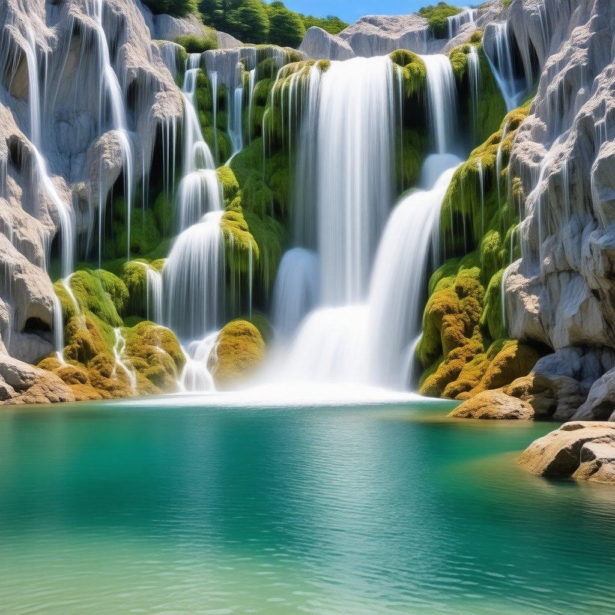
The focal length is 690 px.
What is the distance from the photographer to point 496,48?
35.6 m

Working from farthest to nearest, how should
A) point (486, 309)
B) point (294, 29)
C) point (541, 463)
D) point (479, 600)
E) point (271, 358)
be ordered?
point (294, 29) → point (271, 358) → point (486, 309) → point (541, 463) → point (479, 600)

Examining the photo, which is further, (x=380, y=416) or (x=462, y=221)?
(x=462, y=221)

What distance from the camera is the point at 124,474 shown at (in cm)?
932

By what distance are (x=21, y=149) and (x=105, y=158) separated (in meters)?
4.64

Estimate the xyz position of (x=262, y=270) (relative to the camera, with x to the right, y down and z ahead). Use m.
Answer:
(-2.19, -1.79, 33.16)

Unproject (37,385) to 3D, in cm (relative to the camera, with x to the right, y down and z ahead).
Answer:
(-891, 259, 2264)

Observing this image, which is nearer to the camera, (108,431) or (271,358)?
(108,431)

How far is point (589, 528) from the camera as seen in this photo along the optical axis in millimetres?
6465

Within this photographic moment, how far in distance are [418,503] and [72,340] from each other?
871 inches

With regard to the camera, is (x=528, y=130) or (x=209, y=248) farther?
(x=209, y=248)

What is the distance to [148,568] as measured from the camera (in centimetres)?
539

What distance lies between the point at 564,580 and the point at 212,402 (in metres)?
17.7

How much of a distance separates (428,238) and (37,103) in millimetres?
19728

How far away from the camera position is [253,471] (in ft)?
31.3

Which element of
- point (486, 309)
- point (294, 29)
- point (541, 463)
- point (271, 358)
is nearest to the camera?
point (541, 463)

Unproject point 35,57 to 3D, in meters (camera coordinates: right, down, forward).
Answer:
(-12.89, -11.87, 32.53)

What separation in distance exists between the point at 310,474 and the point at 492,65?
31.7 meters

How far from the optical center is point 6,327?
987 inches

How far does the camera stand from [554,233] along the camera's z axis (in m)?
20.1

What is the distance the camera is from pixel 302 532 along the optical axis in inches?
255

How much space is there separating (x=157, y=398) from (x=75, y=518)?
57.3 ft

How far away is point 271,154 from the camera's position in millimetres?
37719
